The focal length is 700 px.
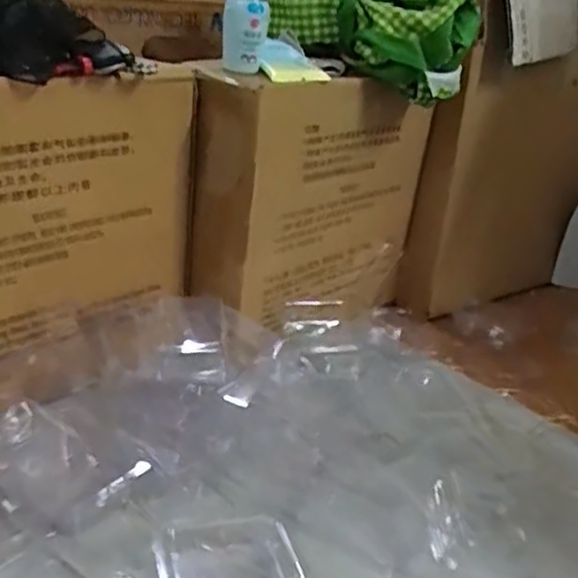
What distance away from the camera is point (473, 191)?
0.812 meters

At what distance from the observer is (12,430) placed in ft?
1.637

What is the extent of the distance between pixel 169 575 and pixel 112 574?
36mm

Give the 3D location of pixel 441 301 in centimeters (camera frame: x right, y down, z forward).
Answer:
(18.4, 1.5, 86.1)

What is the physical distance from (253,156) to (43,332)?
226 millimetres

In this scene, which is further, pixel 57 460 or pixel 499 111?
pixel 499 111

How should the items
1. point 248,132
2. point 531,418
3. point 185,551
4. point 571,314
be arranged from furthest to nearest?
1. point 571,314
2. point 531,418
3. point 248,132
4. point 185,551

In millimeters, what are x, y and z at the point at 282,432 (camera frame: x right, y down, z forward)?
(-5, 117, 578)

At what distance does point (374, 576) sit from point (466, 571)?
61mm

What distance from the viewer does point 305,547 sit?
496 mm

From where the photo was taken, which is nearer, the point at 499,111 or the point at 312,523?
the point at 312,523

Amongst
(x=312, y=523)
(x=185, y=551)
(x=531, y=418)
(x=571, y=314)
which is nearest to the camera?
(x=185, y=551)

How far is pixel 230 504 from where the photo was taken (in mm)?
513

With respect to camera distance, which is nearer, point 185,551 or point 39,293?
point 185,551

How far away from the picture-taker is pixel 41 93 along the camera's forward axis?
478mm

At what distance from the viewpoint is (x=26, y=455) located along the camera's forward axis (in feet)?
1.638

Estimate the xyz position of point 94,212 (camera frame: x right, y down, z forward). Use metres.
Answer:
(-0.157, -0.062, 0.561)

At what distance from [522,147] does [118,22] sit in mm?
477

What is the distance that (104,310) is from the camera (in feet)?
1.978

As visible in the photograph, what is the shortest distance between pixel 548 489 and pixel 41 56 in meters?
0.500

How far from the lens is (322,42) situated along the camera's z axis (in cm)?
69.1

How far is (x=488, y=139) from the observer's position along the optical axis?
0.780m

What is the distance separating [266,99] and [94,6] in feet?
0.917
